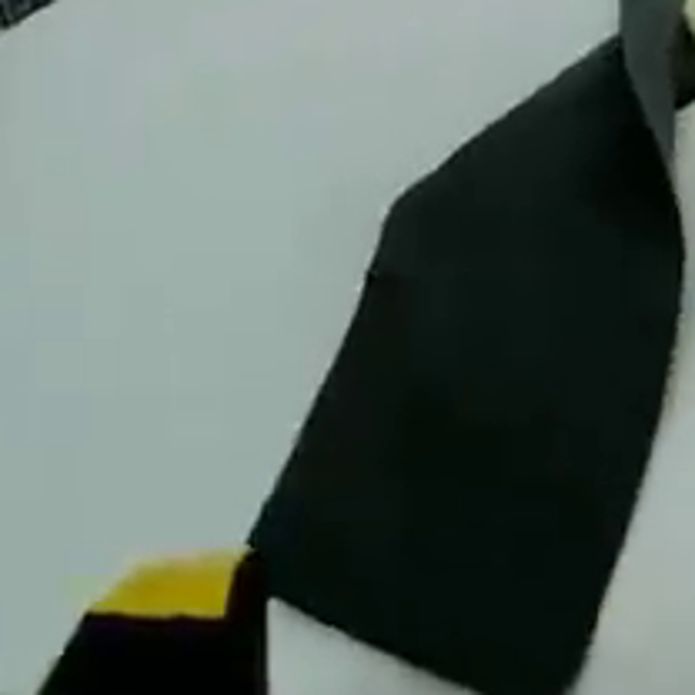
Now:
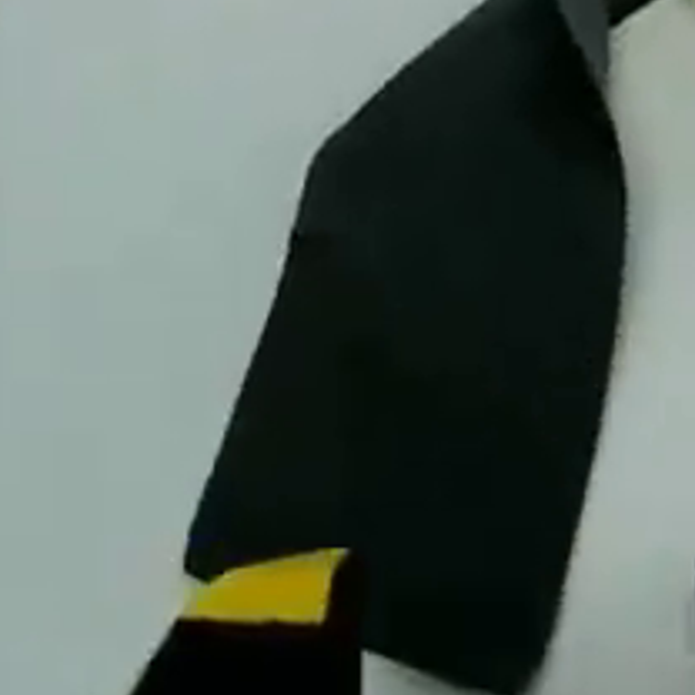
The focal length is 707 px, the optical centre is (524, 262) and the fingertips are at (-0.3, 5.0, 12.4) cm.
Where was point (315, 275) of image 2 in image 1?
[387, 313]
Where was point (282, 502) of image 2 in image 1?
[341, 523]
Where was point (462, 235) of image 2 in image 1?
[529, 295]
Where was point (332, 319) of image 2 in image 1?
[400, 357]
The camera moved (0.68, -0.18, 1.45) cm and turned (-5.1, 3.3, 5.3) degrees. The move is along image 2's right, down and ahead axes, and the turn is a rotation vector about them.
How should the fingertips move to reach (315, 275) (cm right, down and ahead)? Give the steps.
Same point in image 1: (387, 313)
Lens distortion: too large to triangulate
Depth: about 20.2 cm
Right of the camera = (x - centre x) * depth / focal length = (315 - 524) * 20.2 / 707 = -6.0 cm
Down from the camera = (y - centre y) * depth / focal length = (275 - 262) * 20.2 / 707 = 0.4 cm
Offset = (right, down, depth) - fingertips = (-6.0, 0.4, 20.2) - (-0.3, 5.0, 12.4) = (-5.7, -4.6, 7.8) cm
If I closed now, would that point be between the fingertips? no
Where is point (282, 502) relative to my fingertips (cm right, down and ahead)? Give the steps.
Same point in image 1: (341, 523)
Lens distortion: too large to triangulate
Depth: about 15.5 cm
Right of the camera: about -5.8 cm
Down from the camera: about 5.8 cm
Offset = (right, down, depth) - fingertips = (-5.8, 5.8, 15.5) - (-0.3, 5.0, 12.4) = (-5.5, 0.8, 3.1) cm
If I closed now, would that point be between the fingertips? no
